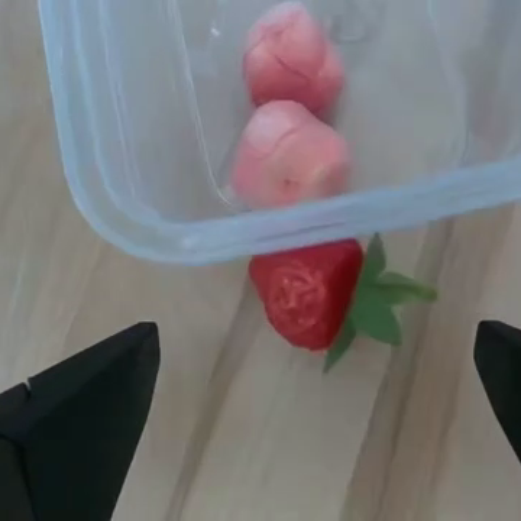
Input: camera frame is x right, y up, z backward. where is the tupperware, in centimeters?
Output: [7.3, 5.4, -14.5]
